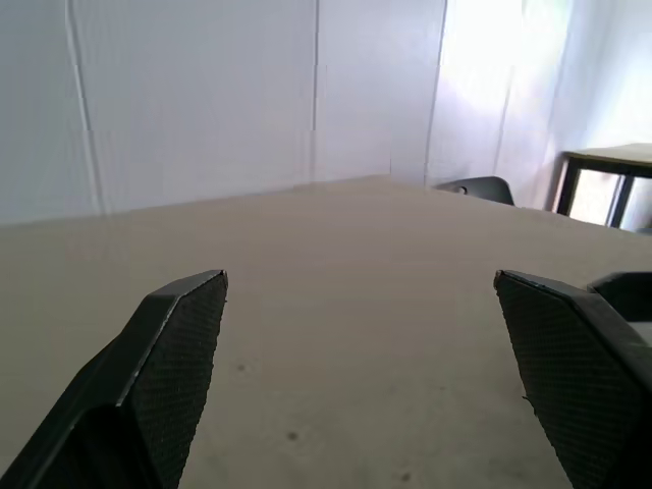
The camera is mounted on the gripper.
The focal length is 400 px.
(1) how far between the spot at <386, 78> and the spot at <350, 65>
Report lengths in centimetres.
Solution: About 10.5 cm, straight-line.
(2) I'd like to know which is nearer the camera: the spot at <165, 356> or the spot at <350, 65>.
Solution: The closer one is the spot at <165, 356>.
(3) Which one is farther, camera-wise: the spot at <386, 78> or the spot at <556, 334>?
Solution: The spot at <386, 78> sits farther back.
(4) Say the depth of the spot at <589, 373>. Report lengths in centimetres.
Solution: Approximately 6.8 cm.
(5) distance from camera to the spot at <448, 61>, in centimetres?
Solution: Approximately 96.3 cm.
